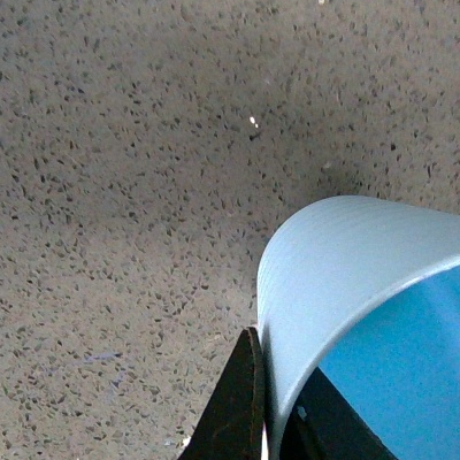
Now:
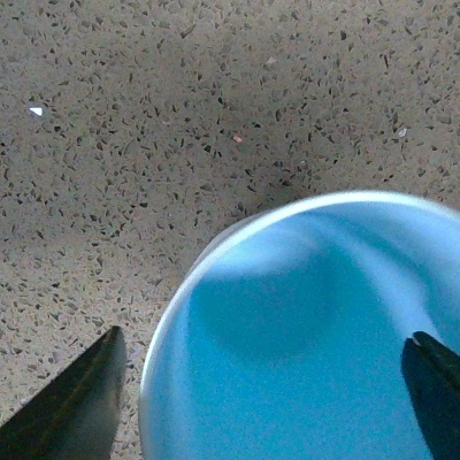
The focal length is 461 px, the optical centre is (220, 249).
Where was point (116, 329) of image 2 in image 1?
on the gripper
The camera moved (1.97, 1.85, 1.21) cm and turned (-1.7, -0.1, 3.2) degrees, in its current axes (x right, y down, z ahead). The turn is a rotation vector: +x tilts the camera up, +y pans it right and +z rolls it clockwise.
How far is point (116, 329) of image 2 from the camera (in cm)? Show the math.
Match in image 1: it moves with the camera, so can't triangulate
Depth ≈ 9.9 cm
